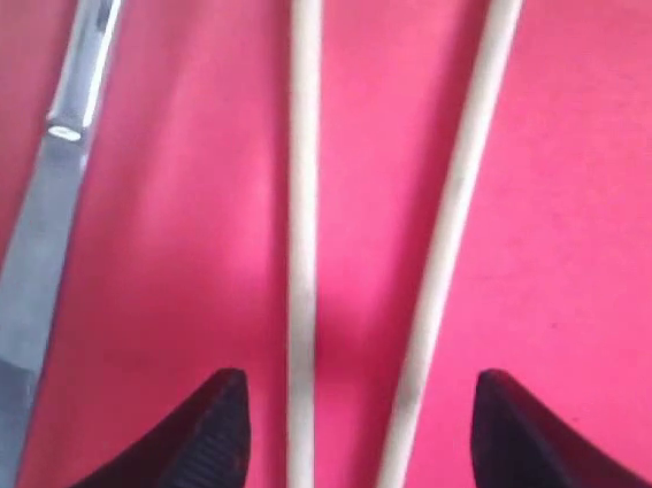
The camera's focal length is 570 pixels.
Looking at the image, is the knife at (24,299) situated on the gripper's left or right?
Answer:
Left
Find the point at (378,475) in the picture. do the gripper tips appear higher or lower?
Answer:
Higher
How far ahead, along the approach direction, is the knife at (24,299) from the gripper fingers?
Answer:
35 millimeters
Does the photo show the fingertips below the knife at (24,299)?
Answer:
Yes
